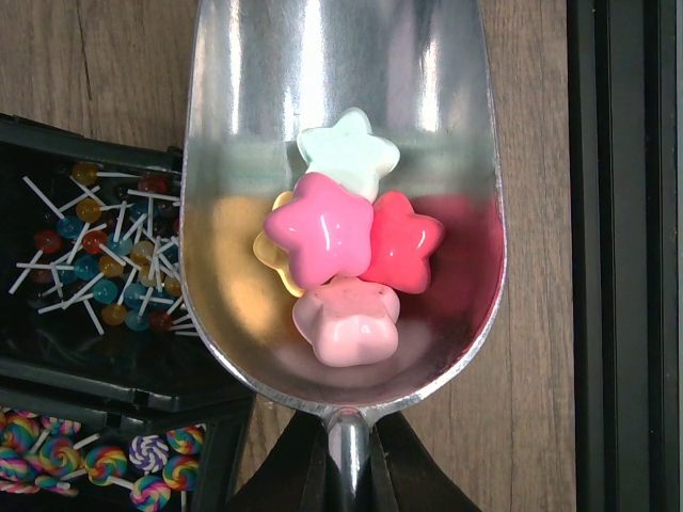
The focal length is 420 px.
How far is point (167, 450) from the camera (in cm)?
27.6
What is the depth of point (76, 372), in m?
0.200
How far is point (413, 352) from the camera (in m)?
0.084
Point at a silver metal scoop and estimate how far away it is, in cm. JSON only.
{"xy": [281, 66], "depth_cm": 10.3}
